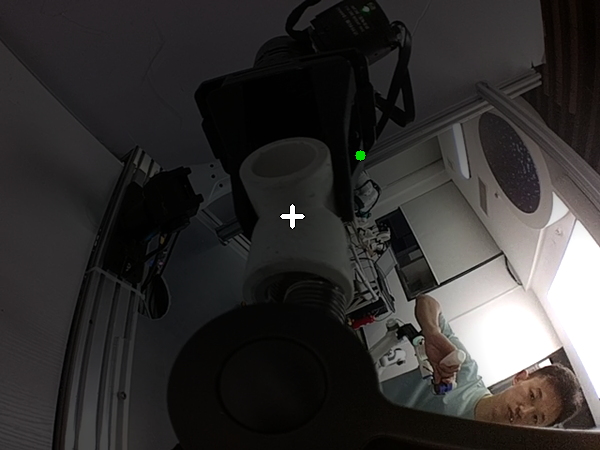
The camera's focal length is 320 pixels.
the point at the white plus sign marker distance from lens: 103 mm.
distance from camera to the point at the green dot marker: 169 mm.
